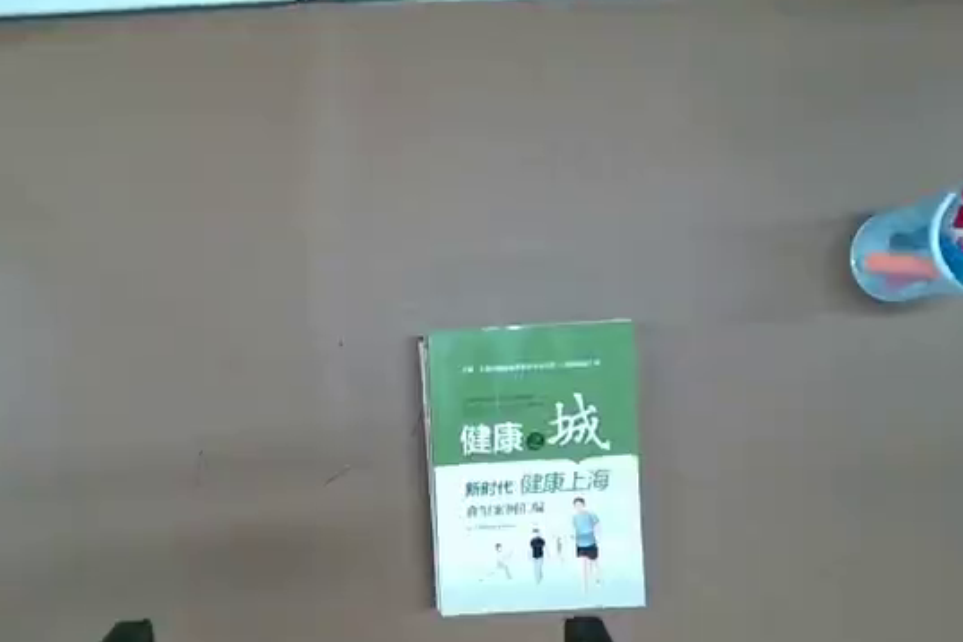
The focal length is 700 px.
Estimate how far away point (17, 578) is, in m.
0.61
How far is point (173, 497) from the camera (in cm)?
61.7
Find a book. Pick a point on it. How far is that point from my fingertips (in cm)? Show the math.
Where the fingertips would meet: pixel (365, 621), depth ≈ 15.6 cm
Book: pixel (531, 406), depth ≈ 58.2 cm
Ahead = object depth - fingertip depth = 58.2 - 15.6 = 42.6 cm
Right of the fingertips ≈ 11.5 cm
Down from the fingertips ≈ -3.1 cm
Straight-line distance = √(ahead² + right² + down²) = √(42.6² + 11.5² + (-3.1)²) = 44.2 cm
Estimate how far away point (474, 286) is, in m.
0.62
